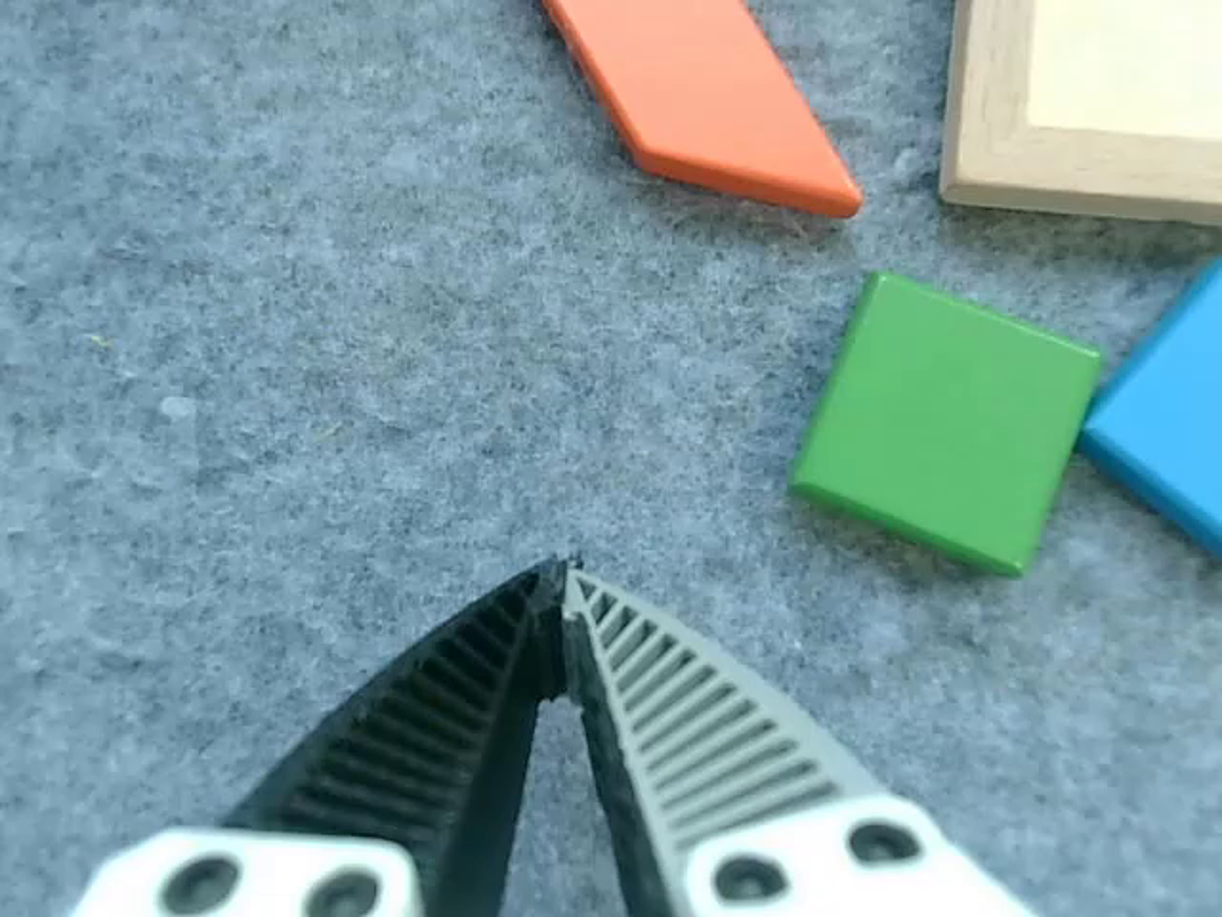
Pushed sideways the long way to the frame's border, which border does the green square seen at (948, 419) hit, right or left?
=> left
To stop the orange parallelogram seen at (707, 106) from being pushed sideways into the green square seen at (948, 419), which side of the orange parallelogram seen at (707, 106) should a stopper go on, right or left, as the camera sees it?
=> right
